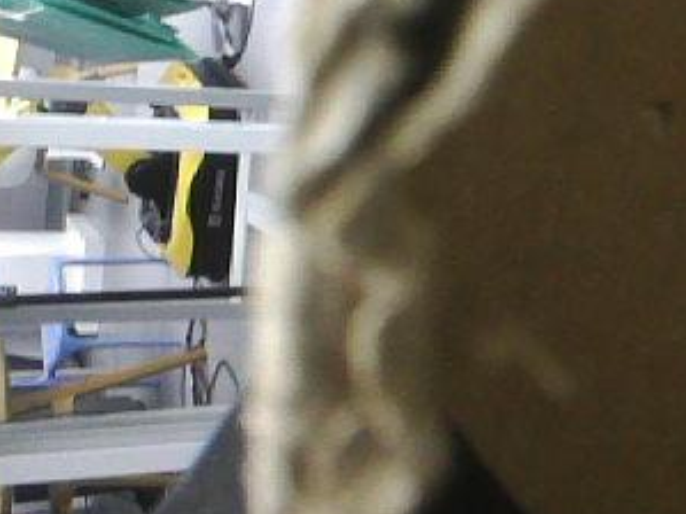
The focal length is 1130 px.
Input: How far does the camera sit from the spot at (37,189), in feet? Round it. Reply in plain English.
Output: The spot at (37,189) sits 18 feet from the camera.
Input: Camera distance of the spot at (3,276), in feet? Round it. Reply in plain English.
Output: The camera depth at the spot at (3,276) is 16 feet.
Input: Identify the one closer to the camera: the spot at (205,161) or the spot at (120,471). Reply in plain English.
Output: Measured from the camera, the closer of the spot at (205,161) and the spot at (120,471) is the spot at (120,471).
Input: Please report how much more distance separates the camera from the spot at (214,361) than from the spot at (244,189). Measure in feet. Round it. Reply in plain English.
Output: The depth offset of the spot at (214,361) relative to the spot at (244,189) is 2 feet.
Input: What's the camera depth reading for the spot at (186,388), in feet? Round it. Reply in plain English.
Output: Looking through the camera, the spot at (186,388) is about 13 feet away.
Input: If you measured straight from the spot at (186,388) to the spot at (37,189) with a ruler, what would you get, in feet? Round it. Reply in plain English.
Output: Measured in 3D, the distance from the spot at (186,388) to the spot at (37,189) is 6 feet.
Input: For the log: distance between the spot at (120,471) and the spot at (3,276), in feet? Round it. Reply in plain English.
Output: The distance separating the spot at (120,471) and the spot at (3,276) is roughly 10 feet.
